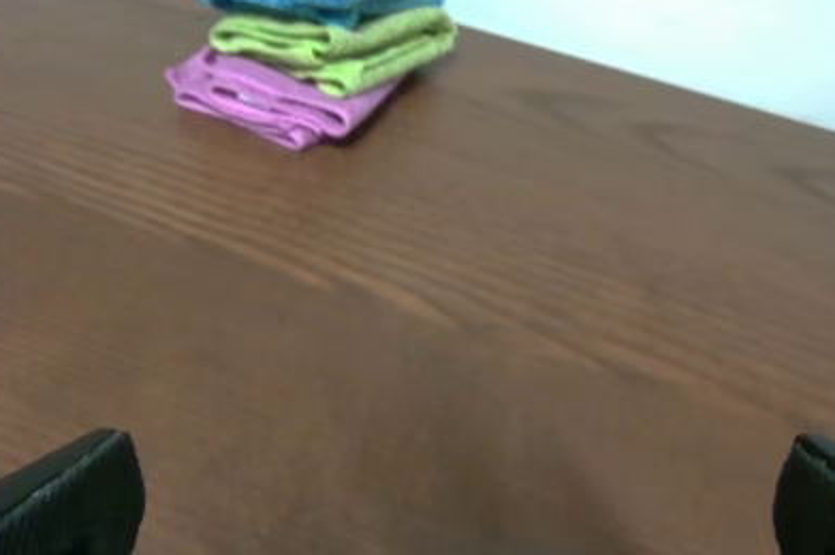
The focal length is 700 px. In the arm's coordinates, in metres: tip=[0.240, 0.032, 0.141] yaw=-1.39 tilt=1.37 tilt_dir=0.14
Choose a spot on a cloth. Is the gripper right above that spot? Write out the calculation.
Cloth: at (336, 58)
Where the gripper would land: below the picture
Error right in the picture ≈ -0.051 m
Error up in the picture ≈ 0.340 m
Picture right, in the arm's axes = (cos(yaw), sin(yaw)) = (cos(-1.39), sin(-1.39)) = (0.180, -0.984)
Picture up, in the arm's axes = (-sin(yaw), cos(yaw)) = (0.984, 0.180)
Move = error right · picture right + error up · picture up = -0.051 · (0.180, -0.984) + 0.340 · (0.984, 0.180) = (0.325, 0.111) m
New position = tip + move = (0.240, 0.032) + (0.325, 0.111) = (0.565, 0.143) m
Distance to move = √(0.325² + 0.111²) = 0.343 m
Lined up (within 0.02 m)? 0.343 ≥ 0.02, so no
